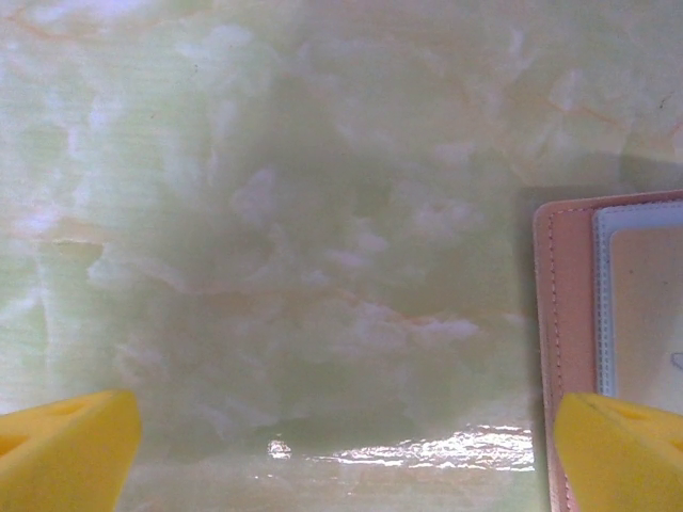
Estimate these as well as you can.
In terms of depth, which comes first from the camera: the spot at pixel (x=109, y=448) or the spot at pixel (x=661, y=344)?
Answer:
The spot at pixel (x=109, y=448).
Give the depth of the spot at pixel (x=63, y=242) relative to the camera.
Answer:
10.7 centimeters.
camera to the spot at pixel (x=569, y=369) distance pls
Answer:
12.1 centimeters.
